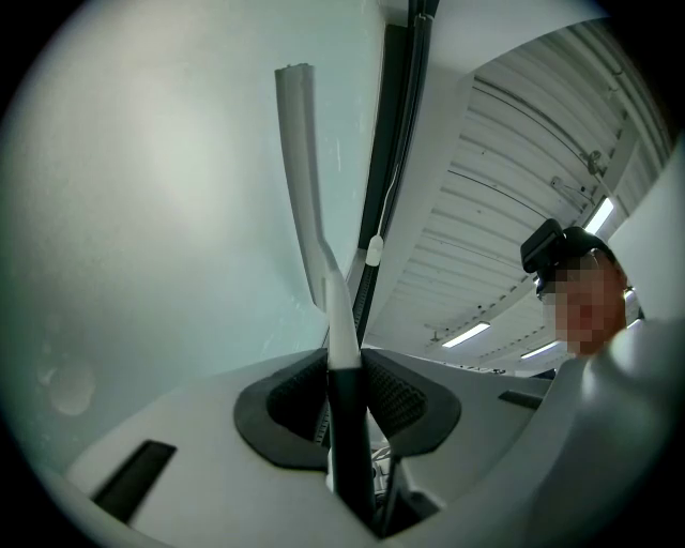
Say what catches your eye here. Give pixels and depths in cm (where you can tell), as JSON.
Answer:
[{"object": "dark handle", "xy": [347, 417], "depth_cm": 8.1}, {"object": "white blade", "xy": [301, 181]}]

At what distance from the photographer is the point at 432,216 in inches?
58.49

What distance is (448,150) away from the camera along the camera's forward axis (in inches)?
37.79

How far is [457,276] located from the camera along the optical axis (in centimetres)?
193.7

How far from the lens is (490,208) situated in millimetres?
1226

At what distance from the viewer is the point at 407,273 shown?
210.6 cm

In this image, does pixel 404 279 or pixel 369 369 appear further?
pixel 404 279

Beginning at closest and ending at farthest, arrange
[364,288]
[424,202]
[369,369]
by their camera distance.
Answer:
1. [369,369]
2. [364,288]
3. [424,202]

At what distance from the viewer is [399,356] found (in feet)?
0.278

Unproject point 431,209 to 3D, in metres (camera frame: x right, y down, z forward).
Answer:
(0.853, -0.625, 1.422)

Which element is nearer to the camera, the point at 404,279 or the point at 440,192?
the point at 440,192

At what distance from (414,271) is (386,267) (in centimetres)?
45.8

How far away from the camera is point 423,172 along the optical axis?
3.652 feet

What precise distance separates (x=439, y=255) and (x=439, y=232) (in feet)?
1.053

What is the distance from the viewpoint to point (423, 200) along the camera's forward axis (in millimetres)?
1301

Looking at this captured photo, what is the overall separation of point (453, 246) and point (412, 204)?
794 mm

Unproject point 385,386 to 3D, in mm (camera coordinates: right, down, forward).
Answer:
(22, 63, 76)

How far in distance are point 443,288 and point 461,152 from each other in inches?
68.99
